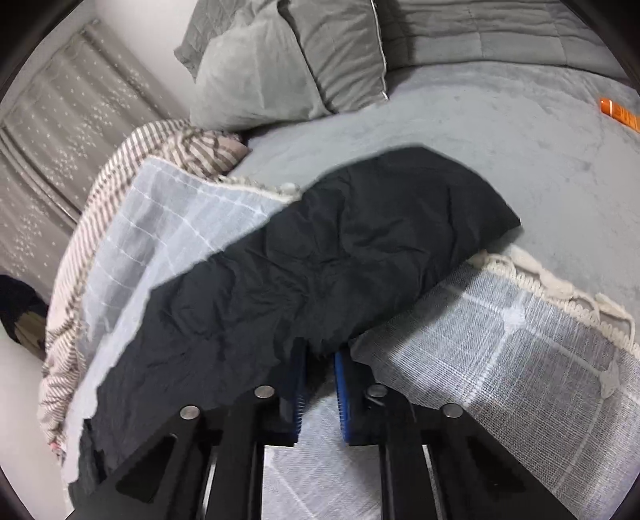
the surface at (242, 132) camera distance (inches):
22.0
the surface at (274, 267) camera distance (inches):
6.6
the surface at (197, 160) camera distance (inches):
17.7
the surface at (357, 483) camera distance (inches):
3.5
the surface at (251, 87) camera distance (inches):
14.4
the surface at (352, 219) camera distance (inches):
5.8
